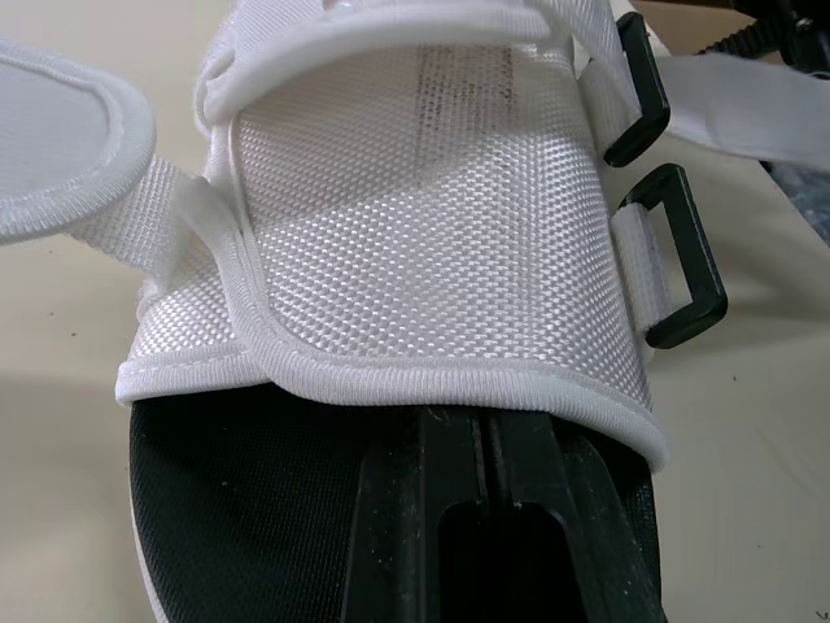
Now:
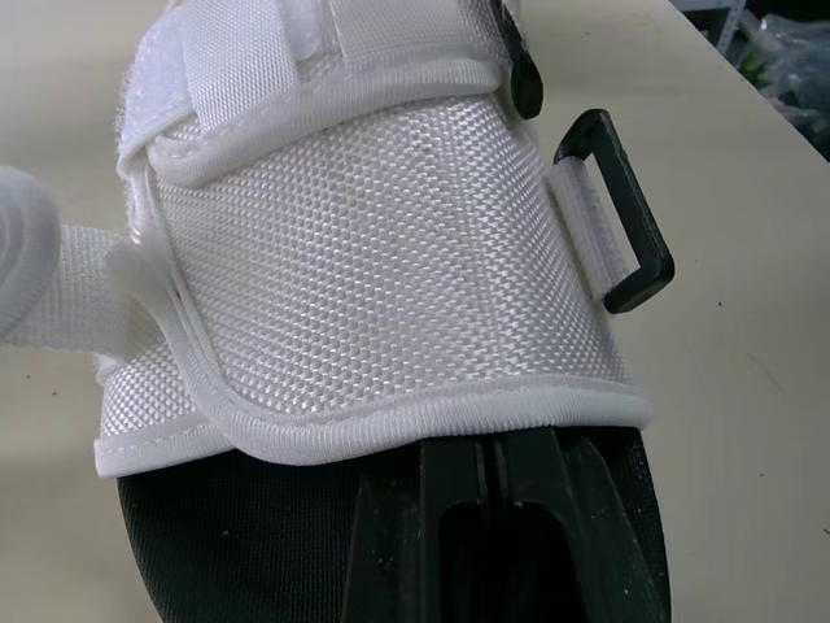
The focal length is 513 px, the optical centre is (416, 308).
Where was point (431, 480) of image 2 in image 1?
on the gripper
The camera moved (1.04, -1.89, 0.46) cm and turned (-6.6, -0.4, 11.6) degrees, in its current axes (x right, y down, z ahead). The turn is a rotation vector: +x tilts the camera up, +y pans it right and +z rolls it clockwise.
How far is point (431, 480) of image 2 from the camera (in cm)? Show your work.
In image 1: it moves with the camera, so can't triangulate
Depth ≈ 6.1 cm
